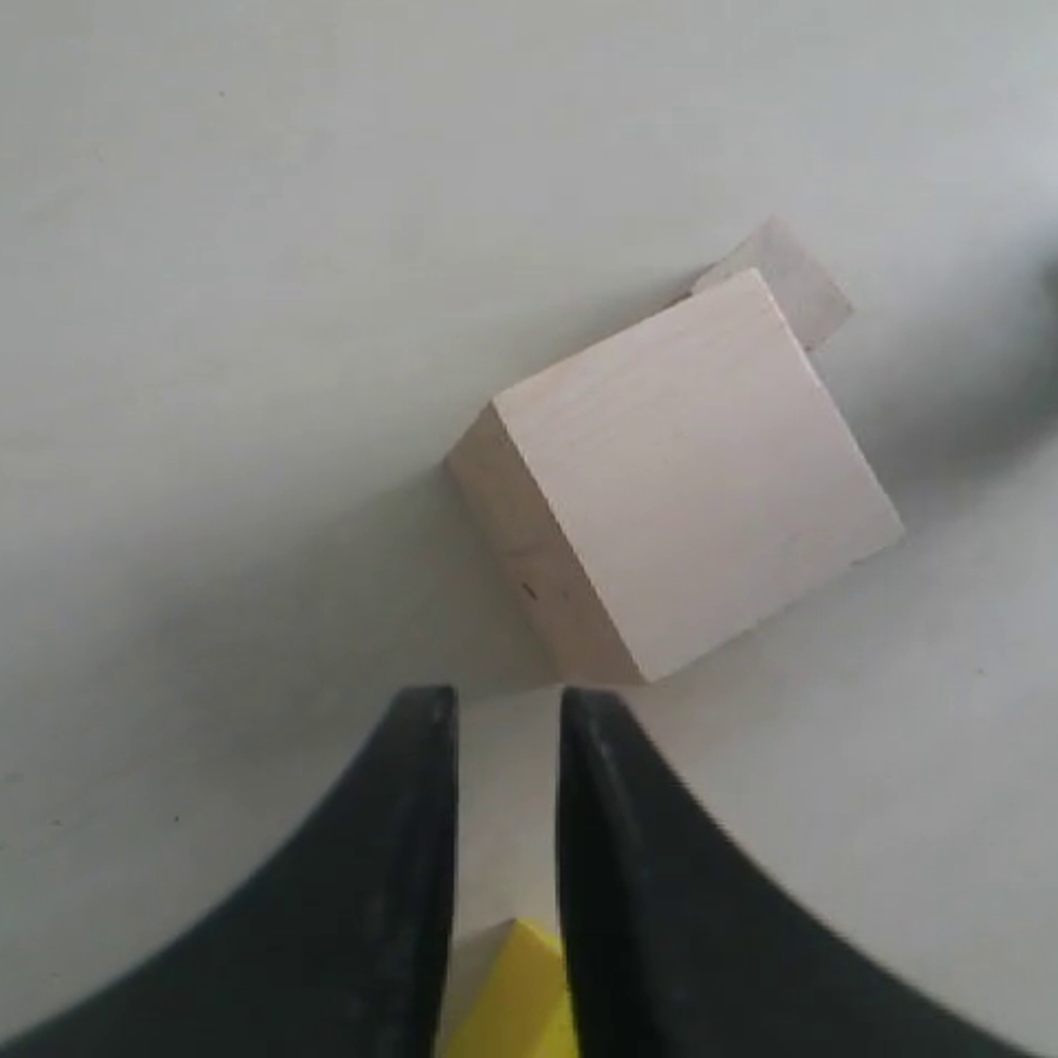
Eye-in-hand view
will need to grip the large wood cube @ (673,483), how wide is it about 10.1 centimeters
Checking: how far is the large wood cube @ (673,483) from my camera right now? about 26.1 centimeters
